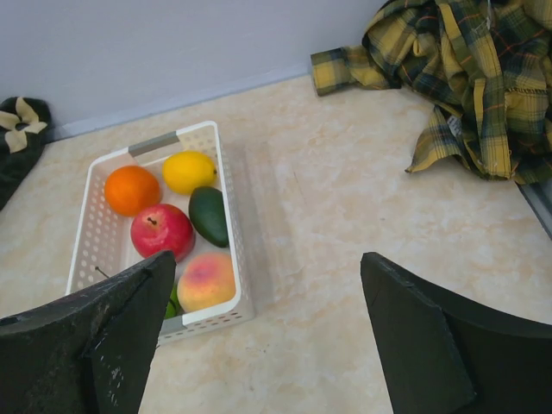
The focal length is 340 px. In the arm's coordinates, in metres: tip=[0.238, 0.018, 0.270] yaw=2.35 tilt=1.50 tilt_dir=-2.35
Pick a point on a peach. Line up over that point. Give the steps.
Peach: pixel (205, 284)
Spot straight below the gripper: (331, 370)
Error right in the image ≈ -0.121 m
Error up in the image ≈ 0.081 m
Image right, in the arm's axes = (cos(yaw), sin(yaw)) = (cos(2.35), sin(2.35)) = (-0.703, 0.711)
Image up, in the arm's axes = (-sin(yaw), cos(yaw)) = (-0.711, -0.703)
Move = error right × image right + error up × image up = -0.121 × (-0.703, 0.711) + 0.081 × (-0.711, -0.703) = (0.027, -0.143) m
Target = tip + move = (0.238, 0.018) + (0.027, -0.143) = (0.265, -0.125) m
Length of the move = √(0.027² + (-0.143)²) = 0.146 m
Lined up before the move (within 0.02 m)? 0.146 ≥ 0.02, so no
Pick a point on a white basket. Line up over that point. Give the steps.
White basket: pixel (104, 246)
Spot straight below the gripper: (331, 370)
Error right in the image ≈ -0.300 m
Error up in the image ≈ 0.169 m
Image right, in the arm's axes = (cos(yaw), sin(yaw)) = (cos(2.35), sin(2.35)) = (-0.703, 0.711)
Image up, in the arm's axes = (-sin(yaw), cos(yaw)) = (-0.711, -0.703)
Move = error right × image right + error up × image up = -0.300 × (-0.703, 0.711) + 0.169 × (-0.711, -0.703) = (0.091, -0.332) m
Target = tip + move = (0.238, 0.018) + (0.091, -0.332) = (0.329, -0.314) m
Length of the move = √(0.091² + (-0.332)²) = 0.344 m
Lined up before the move (within 0.02 m)? 0.344 ≥ 0.02, so no
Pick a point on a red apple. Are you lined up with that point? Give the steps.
Red apple: pixel (161, 228)
Spot straight below the gripper: (331, 370)
Error right in the image ≈ -0.191 m
Error up in the image ≈ 0.161 m
Image right, in the arm's axes = (cos(yaw), sin(yaw)) = (cos(2.35), sin(2.35)) = (-0.703, 0.711)
Image up, in the arm's axes = (-sin(yaw), cos(yaw)) = (-0.711, -0.703)
Move = error right × image right + error up × image up = -0.191 × (-0.703, 0.711) + 0.161 × (-0.711, -0.703) = (0.020, -0.249) m
Target = tip + move = (0.238, 0.018) + (0.020, -0.249) = (0.258, -0.231) m
Length of the move = √(0.020² + (-0.249)²) = 0.250 m
Lined up (within 0.02 m)? 0.250 ≥ 0.02, so no
